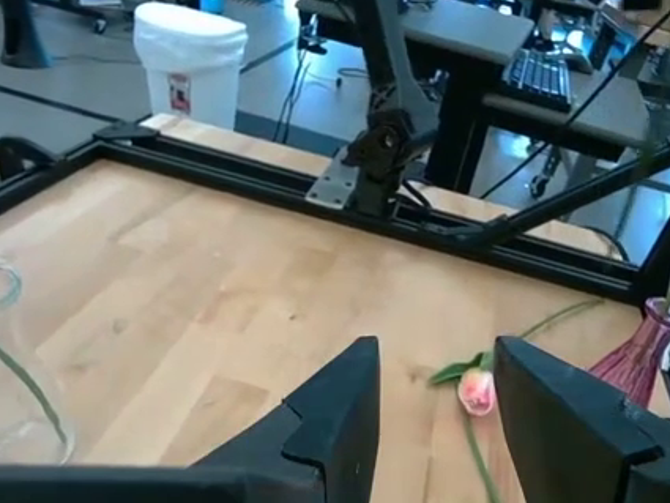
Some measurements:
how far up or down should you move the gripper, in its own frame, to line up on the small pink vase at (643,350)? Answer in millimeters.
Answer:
Move the gripper 132 mm down.
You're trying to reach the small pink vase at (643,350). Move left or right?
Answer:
Right!
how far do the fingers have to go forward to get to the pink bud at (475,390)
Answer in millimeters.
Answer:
314 mm more.
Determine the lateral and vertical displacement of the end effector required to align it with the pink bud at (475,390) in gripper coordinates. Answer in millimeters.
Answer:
Go 69 mm right and 204 mm down.
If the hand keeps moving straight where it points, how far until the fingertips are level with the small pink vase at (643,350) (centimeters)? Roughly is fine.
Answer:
25 cm more.
